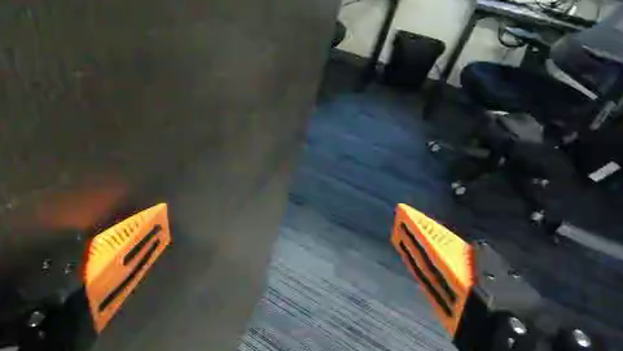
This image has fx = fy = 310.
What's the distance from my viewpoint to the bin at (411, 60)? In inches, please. Roughly 94.9 inches.
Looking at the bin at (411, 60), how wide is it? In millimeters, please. About 328 millimeters.
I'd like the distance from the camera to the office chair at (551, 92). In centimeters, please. 134.3 centimeters, roughly.
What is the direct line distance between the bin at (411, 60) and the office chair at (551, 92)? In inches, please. They're about 45.5 inches apart.
